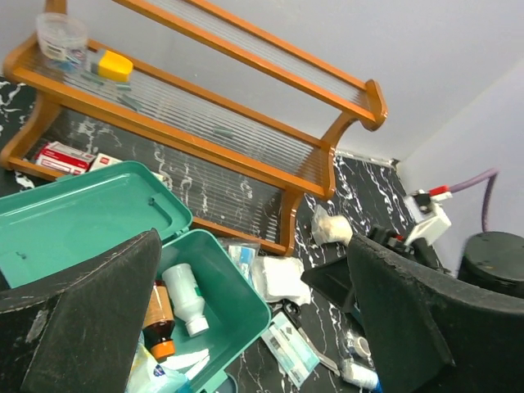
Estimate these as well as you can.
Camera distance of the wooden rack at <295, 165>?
562 millimetres
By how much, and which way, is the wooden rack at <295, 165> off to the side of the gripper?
right 69 millimetres
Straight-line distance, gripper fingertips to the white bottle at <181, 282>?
341 millimetres
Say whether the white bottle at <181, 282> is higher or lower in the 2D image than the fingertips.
lower
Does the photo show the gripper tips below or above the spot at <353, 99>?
below
